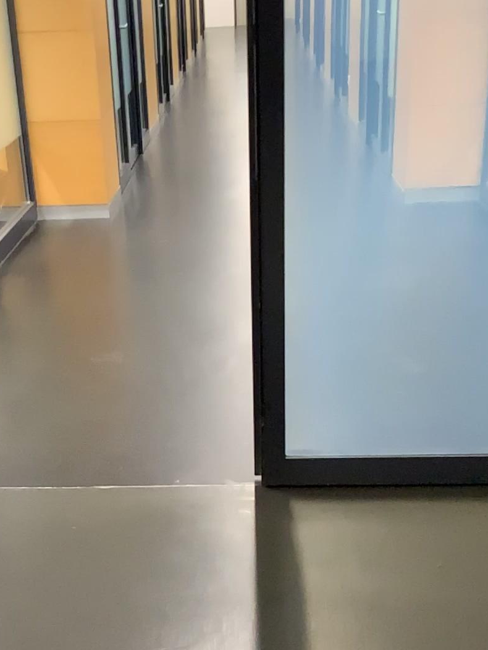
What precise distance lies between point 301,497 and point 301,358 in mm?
405

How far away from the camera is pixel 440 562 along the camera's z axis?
245 centimetres

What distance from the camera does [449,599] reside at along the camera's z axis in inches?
90.7

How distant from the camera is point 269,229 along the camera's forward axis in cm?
255

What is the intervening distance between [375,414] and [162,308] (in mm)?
1805

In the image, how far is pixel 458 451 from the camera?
2.81 meters

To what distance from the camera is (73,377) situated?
3620 millimetres

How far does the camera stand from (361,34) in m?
2.41

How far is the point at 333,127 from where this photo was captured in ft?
8.13

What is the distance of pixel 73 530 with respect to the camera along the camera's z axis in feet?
8.56

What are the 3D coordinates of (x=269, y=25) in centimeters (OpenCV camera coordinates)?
(6, -70, 238)

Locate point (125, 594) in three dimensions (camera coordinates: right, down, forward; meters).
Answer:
(-0.29, 0.66, 2.33)

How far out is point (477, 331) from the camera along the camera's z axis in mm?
2650

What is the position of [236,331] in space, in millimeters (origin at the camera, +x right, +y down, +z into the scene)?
(-32, 27, 4070)
